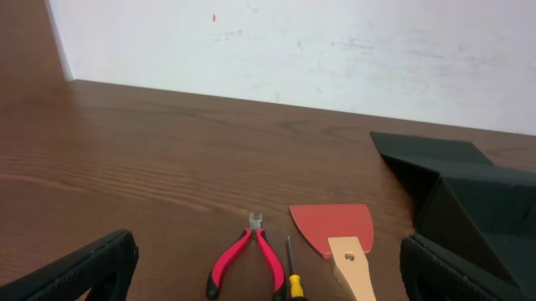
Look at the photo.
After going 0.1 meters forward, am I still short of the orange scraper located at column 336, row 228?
Yes.
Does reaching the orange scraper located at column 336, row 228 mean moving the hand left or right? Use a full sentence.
In the photo, the orange scraper located at column 336, row 228 is found to the right of the gripper.
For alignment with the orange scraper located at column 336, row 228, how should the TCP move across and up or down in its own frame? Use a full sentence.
Move the gripper 0.074 meters to the right and 0.141 meters down.
